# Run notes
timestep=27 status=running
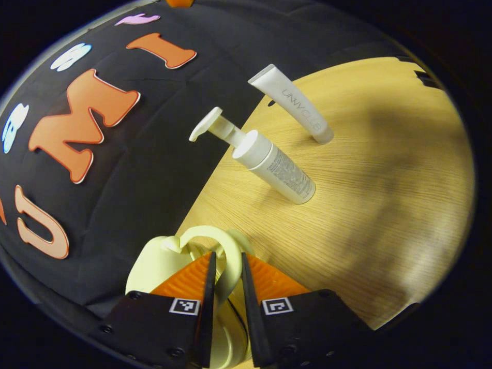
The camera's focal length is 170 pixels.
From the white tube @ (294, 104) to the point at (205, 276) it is 26 centimetres.
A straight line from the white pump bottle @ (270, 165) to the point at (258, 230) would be 16 centimetres long.
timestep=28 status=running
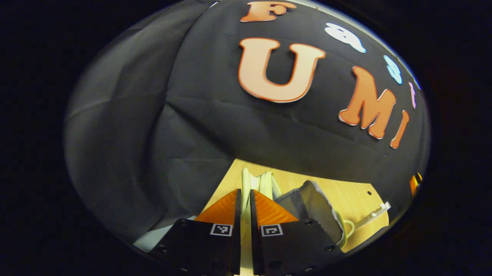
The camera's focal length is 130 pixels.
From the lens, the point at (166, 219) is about 58 centimetres away.
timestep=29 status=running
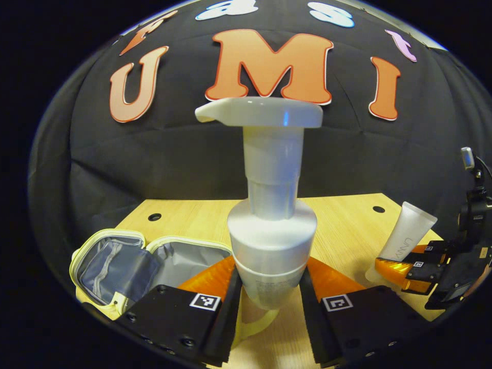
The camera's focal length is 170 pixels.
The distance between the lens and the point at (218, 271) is 11 centimetres.
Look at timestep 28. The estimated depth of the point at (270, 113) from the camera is 52 centimetres.
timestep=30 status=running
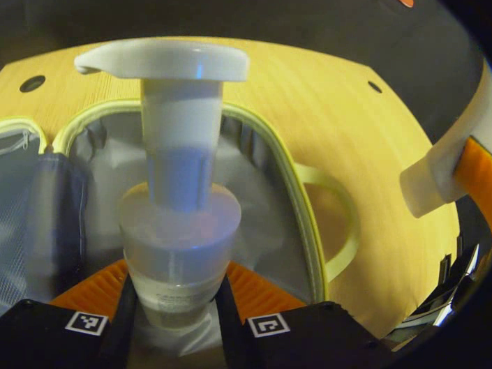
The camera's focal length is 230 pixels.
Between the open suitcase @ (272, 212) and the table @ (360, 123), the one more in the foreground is the open suitcase.
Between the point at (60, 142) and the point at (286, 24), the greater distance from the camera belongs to the point at (286, 24).
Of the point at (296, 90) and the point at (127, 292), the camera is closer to the point at (127, 292).
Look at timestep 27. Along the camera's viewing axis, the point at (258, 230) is 29 centimetres out.
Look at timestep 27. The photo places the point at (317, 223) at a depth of 21 centimetres.
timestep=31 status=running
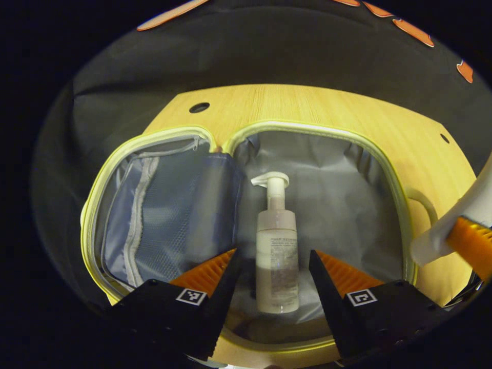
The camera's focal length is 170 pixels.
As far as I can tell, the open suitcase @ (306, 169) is 24 centimetres from the camera.
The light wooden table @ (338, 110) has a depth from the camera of 33 centimetres.
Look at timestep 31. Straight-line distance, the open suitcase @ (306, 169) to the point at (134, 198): 28 centimetres.
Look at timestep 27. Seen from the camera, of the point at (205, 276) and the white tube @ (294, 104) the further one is the white tube @ (294, 104).
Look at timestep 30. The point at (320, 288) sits 17 centimetres from the camera.
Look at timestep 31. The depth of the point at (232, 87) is 43 centimetres.
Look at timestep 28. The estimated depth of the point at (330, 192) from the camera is 52 centimetres.
